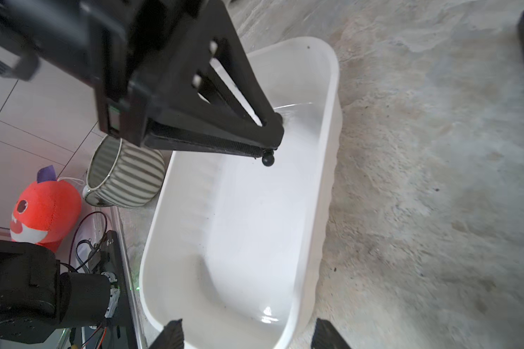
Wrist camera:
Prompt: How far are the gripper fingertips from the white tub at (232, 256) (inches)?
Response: 6.2in.

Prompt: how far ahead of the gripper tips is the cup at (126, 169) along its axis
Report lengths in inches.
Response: 9.0in.

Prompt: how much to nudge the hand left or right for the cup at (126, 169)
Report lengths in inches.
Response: 6.0in left.

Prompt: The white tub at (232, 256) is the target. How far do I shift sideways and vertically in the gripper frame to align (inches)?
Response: 0.5in left / 3.0in down.

